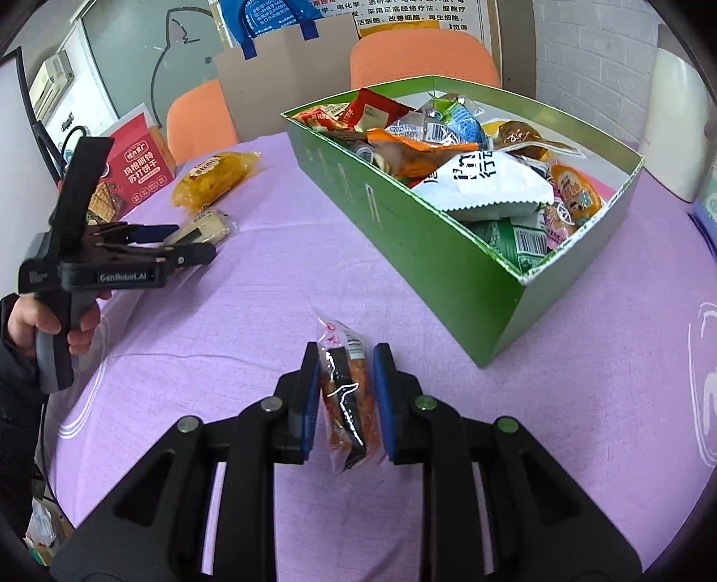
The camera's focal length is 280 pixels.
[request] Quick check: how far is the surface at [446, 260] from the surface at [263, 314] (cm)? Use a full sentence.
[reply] The estimated distance from the surface at [263, 314] to the surface at [446, 260] is 11.8 centimeters.
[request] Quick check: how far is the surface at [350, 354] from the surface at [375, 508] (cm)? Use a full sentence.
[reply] The estimated distance from the surface at [375, 508] to the surface at [350, 354] is 7.3 centimeters.
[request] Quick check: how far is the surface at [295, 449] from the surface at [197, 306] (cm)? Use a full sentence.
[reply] The estimated distance from the surface at [197, 306] to the surface at [295, 449] is 16.2 centimeters.
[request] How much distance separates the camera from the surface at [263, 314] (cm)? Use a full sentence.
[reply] From the lens, the surface at [263, 314] is about 17.1 centimeters away.
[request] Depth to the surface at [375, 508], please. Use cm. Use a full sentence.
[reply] The surface at [375, 508] sits 8.9 centimeters from the camera.
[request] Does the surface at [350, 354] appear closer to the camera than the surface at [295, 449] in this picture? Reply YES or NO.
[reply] NO
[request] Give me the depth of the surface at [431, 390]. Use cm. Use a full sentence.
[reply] The estimated depth of the surface at [431, 390] from the camera is 12.0 centimeters.
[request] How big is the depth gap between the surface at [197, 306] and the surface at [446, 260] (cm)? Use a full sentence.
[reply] Seen from the camera, the surface at [197, 306] lies further off than the surface at [446, 260] by about 8.5 centimeters.
